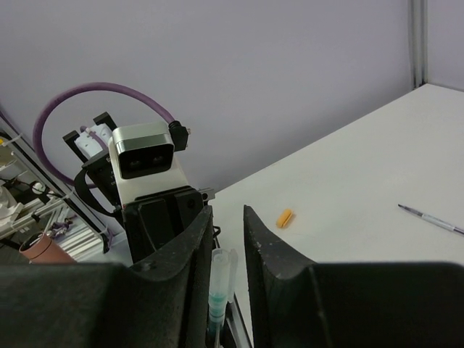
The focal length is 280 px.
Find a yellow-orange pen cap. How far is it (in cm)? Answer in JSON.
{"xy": [284, 217], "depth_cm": 58.5}
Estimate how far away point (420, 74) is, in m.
0.807
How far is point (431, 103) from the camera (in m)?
0.711
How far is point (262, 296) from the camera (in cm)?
7.8
